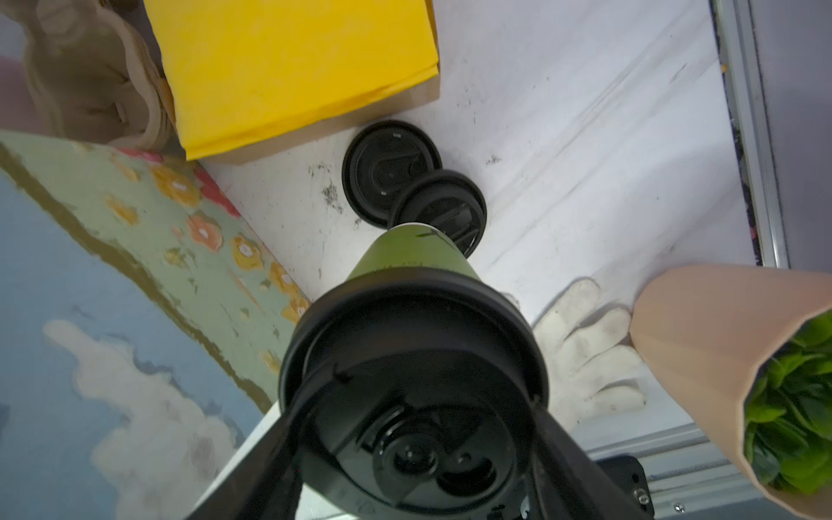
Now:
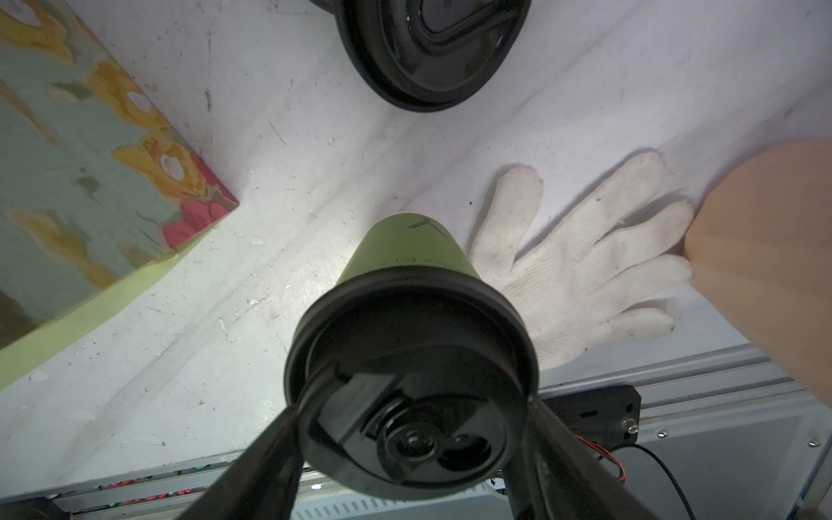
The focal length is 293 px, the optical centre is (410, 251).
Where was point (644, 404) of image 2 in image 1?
[650, 476]
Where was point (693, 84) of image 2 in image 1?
[600, 239]
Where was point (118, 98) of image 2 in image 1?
[279, 280]
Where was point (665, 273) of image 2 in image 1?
[624, 358]
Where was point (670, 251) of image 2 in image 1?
[621, 342]
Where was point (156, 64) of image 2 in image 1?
[295, 258]
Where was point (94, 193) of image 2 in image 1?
[278, 337]
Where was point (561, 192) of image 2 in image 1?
[532, 307]
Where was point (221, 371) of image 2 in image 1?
hidden
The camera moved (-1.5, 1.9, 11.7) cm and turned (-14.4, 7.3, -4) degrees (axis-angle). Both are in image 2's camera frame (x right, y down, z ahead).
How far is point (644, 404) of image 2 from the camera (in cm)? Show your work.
Match in image 1: (650, 476)
Lens distortion: small, but non-square pixels can throw off triangulation
Estimated depth ≈ 26.7 cm
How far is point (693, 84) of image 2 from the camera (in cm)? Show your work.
Match in image 1: (600, 239)
Lens distortion: small, but non-square pixels can throw off triangulation
Estimated depth ≈ 16.4 cm
